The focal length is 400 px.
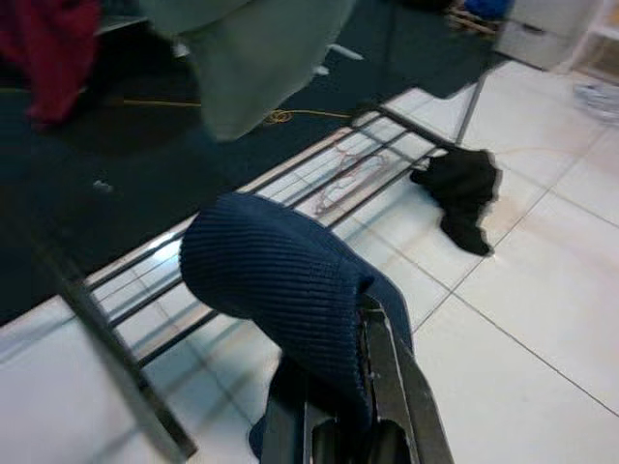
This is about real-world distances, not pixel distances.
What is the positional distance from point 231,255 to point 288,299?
0.053ft

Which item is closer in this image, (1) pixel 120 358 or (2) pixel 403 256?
(1) pixel 120 358

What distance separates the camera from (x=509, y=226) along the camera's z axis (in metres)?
1.147

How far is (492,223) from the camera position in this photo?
115.1cm

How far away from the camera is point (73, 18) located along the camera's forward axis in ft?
3.736

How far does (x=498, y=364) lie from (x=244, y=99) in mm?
806

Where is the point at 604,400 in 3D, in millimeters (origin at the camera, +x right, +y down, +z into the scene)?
(627, 366, 840)

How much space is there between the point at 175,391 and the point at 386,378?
84.3 cm

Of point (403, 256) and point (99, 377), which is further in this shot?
point (403, 256)

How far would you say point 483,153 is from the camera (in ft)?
3.708

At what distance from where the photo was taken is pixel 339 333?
0.067m

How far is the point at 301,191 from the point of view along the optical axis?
1.171 m

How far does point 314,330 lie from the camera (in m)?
0.069

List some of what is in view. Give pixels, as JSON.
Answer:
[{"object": "black cloth", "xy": [463, 188]}]

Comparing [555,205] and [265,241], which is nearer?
[265,241]

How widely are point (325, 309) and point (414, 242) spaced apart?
1.054 metres

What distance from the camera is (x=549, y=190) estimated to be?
49.31 inches

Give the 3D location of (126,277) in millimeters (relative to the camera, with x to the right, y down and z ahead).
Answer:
(-459, 114, 949)
